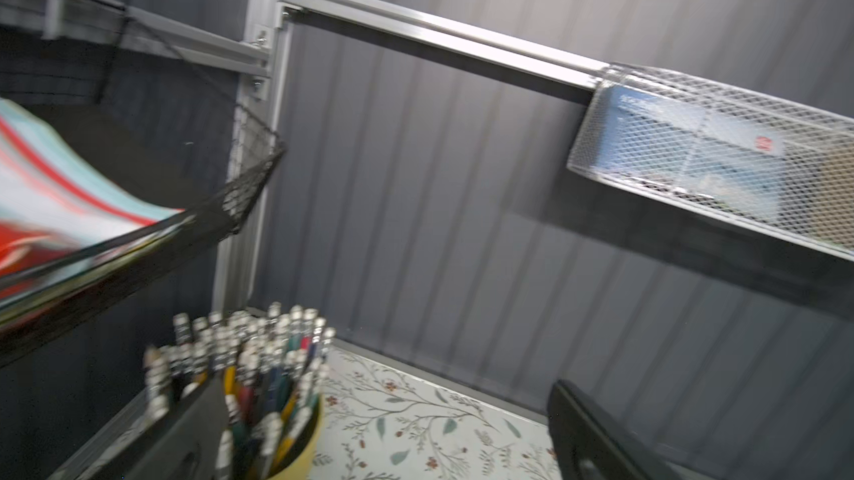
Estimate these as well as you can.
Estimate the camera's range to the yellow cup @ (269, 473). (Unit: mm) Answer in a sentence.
The yellow cup @ (269, 473) lies at roughly 209 millimetres from the camera.
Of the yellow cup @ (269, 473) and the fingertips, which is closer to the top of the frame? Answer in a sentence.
The fingertips are closer to the top edge than the yellow cup @ (269, 473).
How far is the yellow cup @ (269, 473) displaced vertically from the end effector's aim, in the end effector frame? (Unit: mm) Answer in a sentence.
The tool-frame vertical offset from the gripper line to the yellow cup @ (269, 473) comes out to 145 millimetres down.
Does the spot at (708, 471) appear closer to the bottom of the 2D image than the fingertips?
Yes.
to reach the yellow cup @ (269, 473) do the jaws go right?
no
